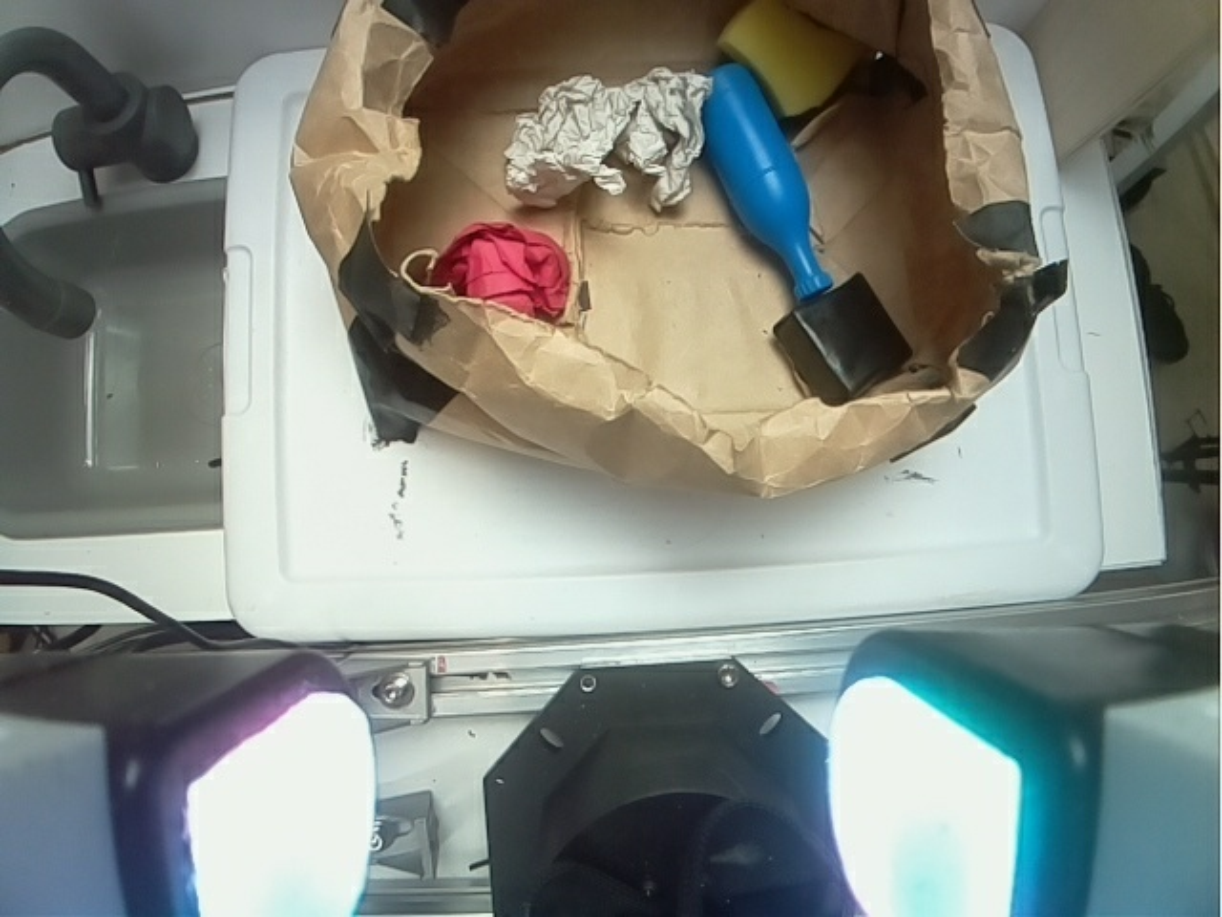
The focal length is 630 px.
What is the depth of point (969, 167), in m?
0.198
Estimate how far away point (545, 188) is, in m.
0.276
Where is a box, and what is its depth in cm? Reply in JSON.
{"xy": [842, 337], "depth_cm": 27.3}
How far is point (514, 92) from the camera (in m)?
0.302
